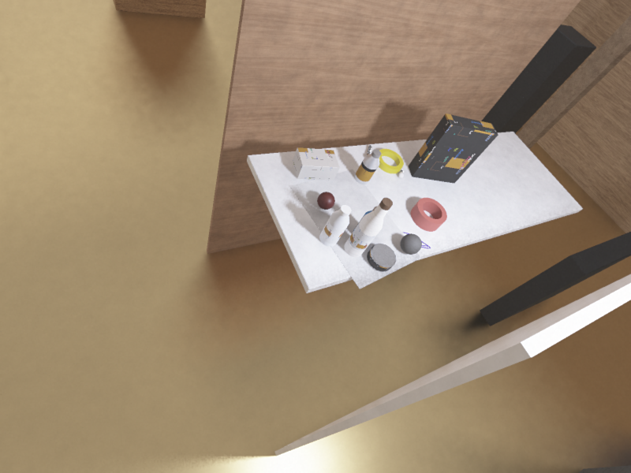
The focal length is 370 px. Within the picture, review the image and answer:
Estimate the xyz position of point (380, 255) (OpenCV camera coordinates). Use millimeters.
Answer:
(195, 55, 1103)

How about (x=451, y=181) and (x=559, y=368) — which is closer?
(x=451, y=181)

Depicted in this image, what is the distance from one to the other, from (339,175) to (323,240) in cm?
31.0

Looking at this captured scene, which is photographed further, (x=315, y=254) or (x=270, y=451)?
(x=270, y=451)

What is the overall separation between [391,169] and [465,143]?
10.58 inches

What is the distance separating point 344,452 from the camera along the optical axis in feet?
5.481

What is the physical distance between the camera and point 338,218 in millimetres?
1017

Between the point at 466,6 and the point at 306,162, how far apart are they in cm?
82.7

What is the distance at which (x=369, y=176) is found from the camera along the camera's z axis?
1.274 m

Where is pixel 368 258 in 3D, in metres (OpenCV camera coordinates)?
(0.160, 0.068, 1.110)

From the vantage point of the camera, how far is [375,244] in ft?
3.675

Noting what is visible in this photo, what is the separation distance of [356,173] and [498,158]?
0.806m

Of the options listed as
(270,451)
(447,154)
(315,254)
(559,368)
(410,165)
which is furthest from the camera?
(559,368)

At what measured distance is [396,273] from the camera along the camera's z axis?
7.686 feet

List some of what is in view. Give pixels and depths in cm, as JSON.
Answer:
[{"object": "box", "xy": [315, 164], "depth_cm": 119.7}, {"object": "bottle", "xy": [335, 226], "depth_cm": 103.0}, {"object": "ball", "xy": [411, 243], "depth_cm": 113.7}]

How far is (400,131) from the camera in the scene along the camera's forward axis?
5.903 feet

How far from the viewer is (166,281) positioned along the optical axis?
185.7 centimetres

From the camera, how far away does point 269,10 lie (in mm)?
1035
